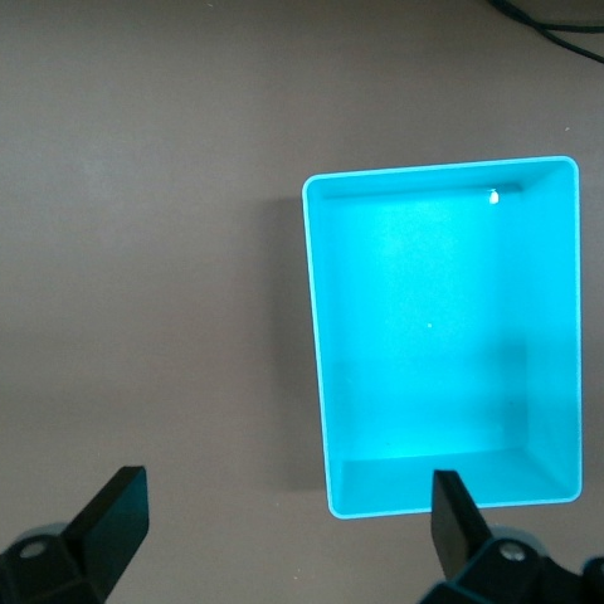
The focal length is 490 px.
Figure out whether the turquoise bin at pixel (444, 267) lies left or right of the hand. Reply in plain English.

My answer: right.

According to the camera on the gripper, do we move up or down to point at the turquoise bin at pixel (444, 267)? Reply in plain English.

Direction: up.

Along the direction of approach, how far does the turquoise bin at pixel (444, 267) lie ahead of the tips? A rough figure will do. Reply in plain English.

That'd be 37 centimetres.

